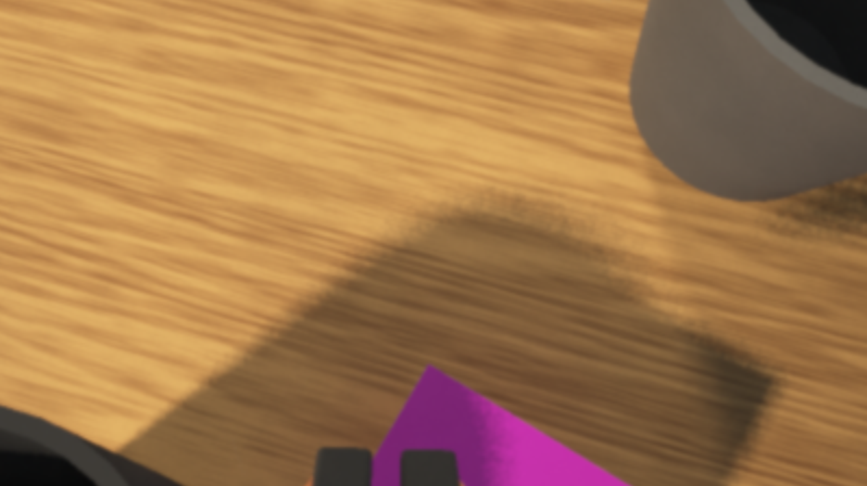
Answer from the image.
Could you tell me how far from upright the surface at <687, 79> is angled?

8°

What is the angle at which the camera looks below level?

77°

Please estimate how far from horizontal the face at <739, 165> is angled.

82°

